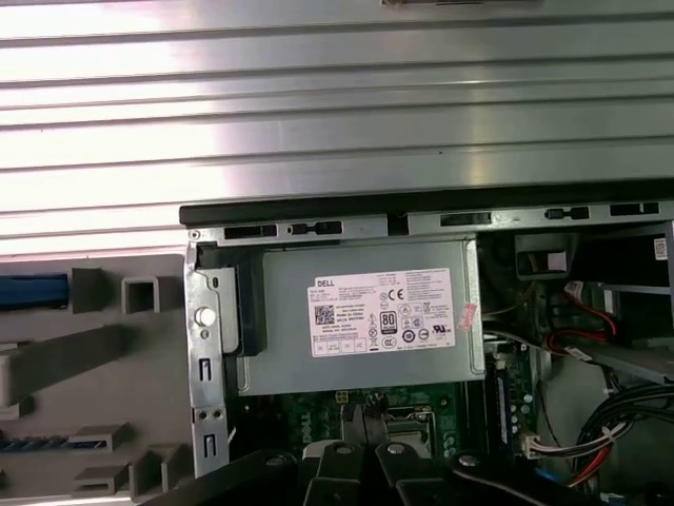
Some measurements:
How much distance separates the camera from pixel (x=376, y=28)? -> 387 mm, roughly.
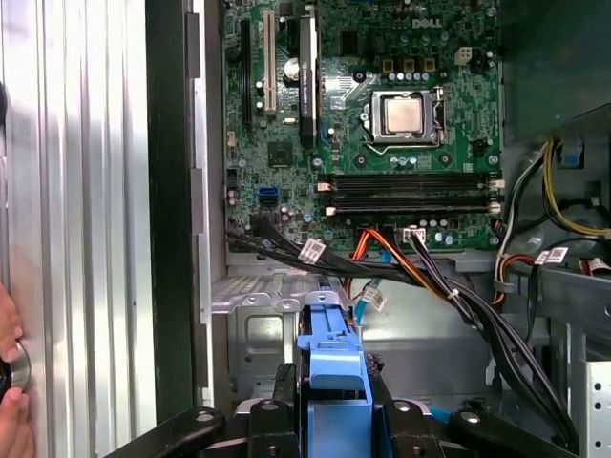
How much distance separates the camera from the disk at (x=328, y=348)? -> 132 mm, roughly.
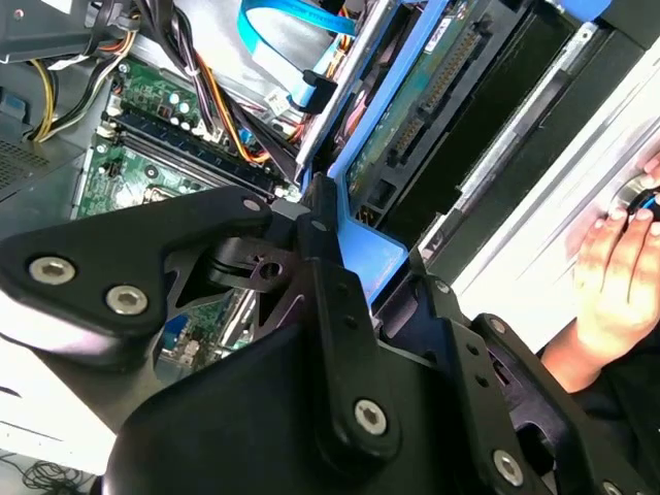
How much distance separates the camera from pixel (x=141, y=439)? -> 53 mm, roughly.
